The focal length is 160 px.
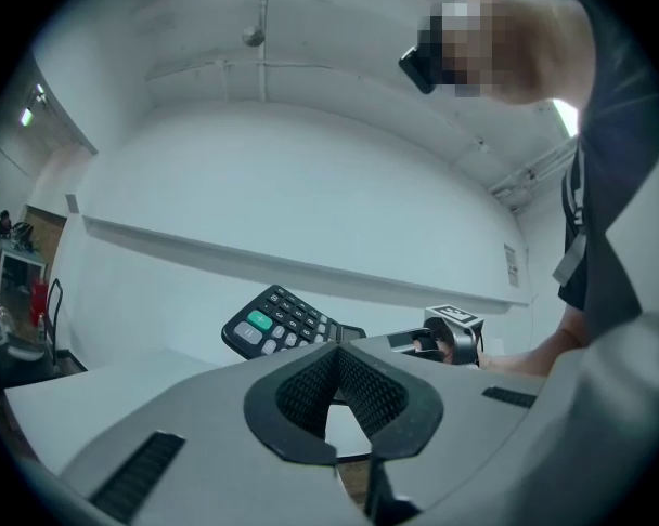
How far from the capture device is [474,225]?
1.15 meters

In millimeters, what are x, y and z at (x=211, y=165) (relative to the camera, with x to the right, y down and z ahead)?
(-774, -647, 851)

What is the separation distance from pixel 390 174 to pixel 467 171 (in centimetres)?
96.6

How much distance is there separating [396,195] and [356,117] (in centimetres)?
73.2

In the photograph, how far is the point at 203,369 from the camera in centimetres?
64.7

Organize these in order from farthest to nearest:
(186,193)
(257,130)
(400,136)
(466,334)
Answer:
(400,136) > (257,130) > (186,193) > (466,334)

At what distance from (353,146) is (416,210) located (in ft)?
2.15

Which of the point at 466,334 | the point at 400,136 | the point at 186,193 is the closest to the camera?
the point at 466,334

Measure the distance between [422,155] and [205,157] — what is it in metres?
1.72

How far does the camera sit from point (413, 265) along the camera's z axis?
3.138 ft

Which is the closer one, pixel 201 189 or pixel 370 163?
pixel 201 189

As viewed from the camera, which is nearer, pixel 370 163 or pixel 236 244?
pixel 236 244

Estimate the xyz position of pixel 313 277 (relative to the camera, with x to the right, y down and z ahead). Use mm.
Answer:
(-89, 83, 920)

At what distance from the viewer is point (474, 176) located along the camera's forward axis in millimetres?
1217

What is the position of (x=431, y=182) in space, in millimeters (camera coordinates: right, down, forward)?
(835, -665, 1131)

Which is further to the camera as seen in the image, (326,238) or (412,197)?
(412,197)

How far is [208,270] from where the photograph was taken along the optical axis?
0.85 meters

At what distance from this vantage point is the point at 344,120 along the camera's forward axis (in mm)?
1102

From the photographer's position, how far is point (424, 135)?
1037 millimetres

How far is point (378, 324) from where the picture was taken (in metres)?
0.93

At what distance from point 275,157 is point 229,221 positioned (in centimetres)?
51.9

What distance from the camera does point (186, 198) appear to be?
0.78 m

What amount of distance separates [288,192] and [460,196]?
144.8 cm
